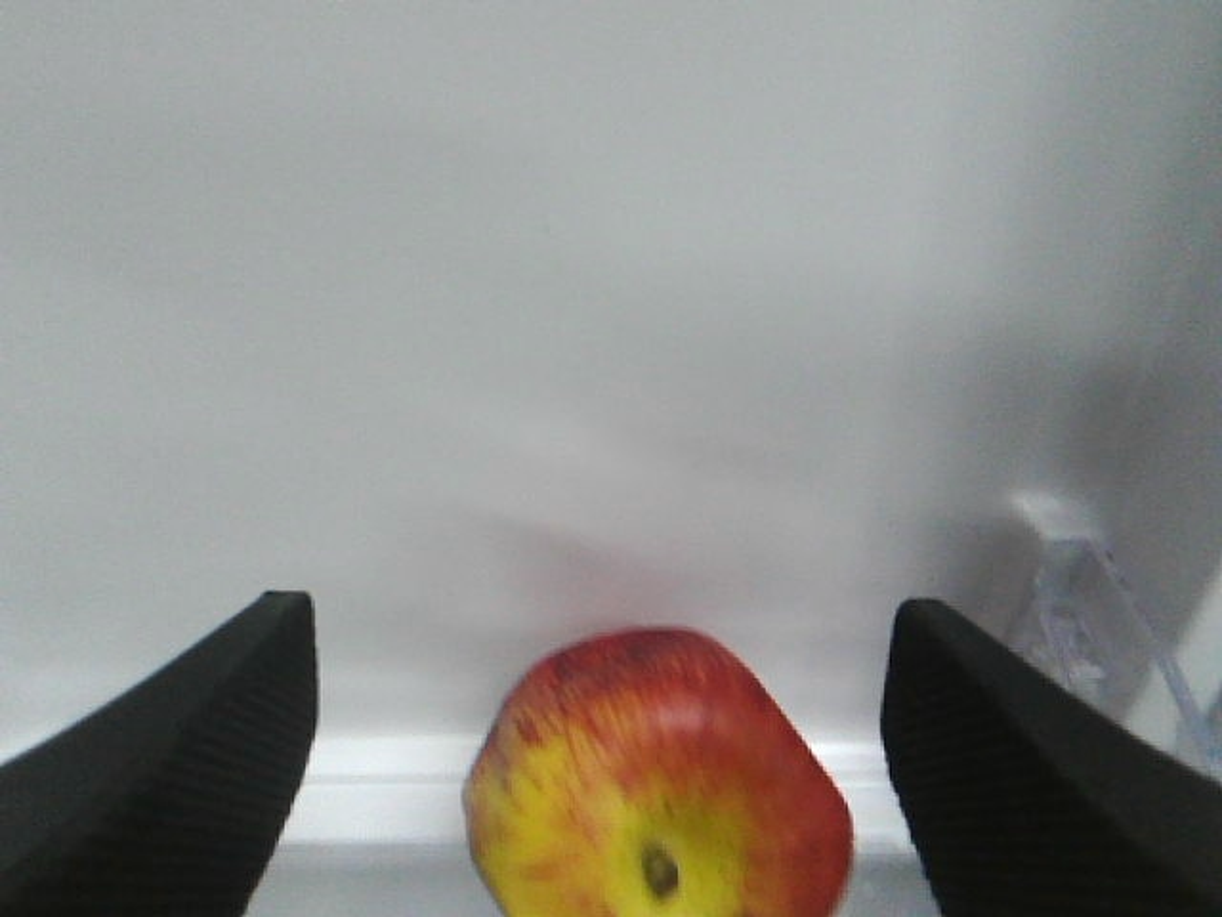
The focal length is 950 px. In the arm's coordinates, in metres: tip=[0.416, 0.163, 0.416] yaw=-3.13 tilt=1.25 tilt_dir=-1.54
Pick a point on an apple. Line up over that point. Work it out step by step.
Apple: pixel (642, 784)
Where the gripper would land: (625, 907)
Error right in the picture ~ 0.003 m
Error up in the picture ~ 0.017 m
Picture right, in the arm's axes = (cos(yaw), sin(yaw)) = (cos(-3.13), sin(-3.13)) = (-1.000, -0.012)
Picture up, in the arm's axes = (-sin(yaw), cos(yaw)) = (0.012, -1.000)
Move = error right * picture right + error up * picture up = 0.003 * (-1.000, -0.012) + 0.017 * (0.012, -1.000) = (-0.003, -0.017) m
Goal = tip + move = (0.416, 0.163) + (-0.003, -0.017) = (0.413, 0.146) m
Distance to move = sqrt((-0.003)**2 + (-0.017)**2) = 0.017 m
Lined up already (within 0.02 m)? 0.017 < 0.02, so yes
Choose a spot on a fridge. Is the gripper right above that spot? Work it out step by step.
Fridge: pixel (510, 329)
Where the gripper would land: (625, 907)
Error right in the picture ~ -0.022 m
Error up in the picture ~ 0.088 m
Picture right, in the arm's axes = (cos(yaw), sin(yaw)) = (cos(-3.13), sin(-3.13)) = (-1.000, -0.012)
Picture up, in the arm's axes = (-sin(yaw), cos(yaw)) = (0.012, -1.000)
Move = error right * picture right + error up * picture up = -0.022 * (-1.000, -0.012) + 0.088 * (0.012, -1.000) = (0.023, -0.088) m
Goal = tip + move = (0.416, 0.163) + (0.023, -0.088) = (0.439, 0.075) m
Distance to move = sqrt(0.023**2 + (-0.088)**2) = 0.091 m
Lined up (within 0.02 m)? 0.091 >= 0.02, so no
